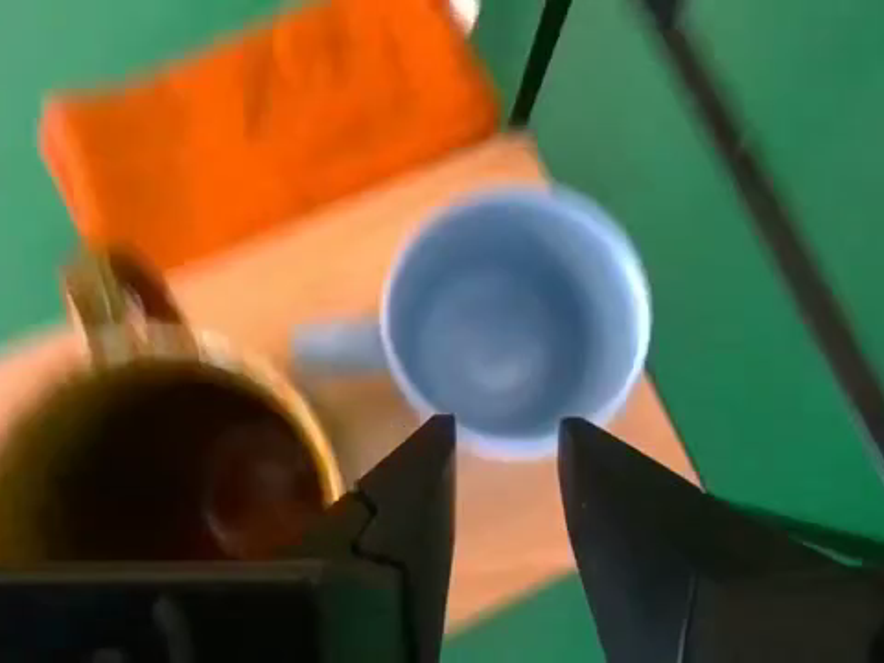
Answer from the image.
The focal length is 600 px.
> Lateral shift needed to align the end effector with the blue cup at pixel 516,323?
right 16 mm
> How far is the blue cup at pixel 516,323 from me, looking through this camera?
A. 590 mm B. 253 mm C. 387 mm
B.
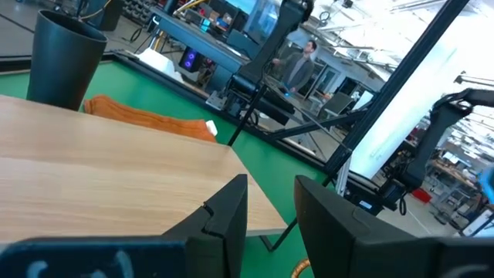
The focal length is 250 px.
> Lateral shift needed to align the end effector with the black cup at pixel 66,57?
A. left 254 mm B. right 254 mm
A.
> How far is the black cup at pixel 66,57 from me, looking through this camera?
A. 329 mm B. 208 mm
A.
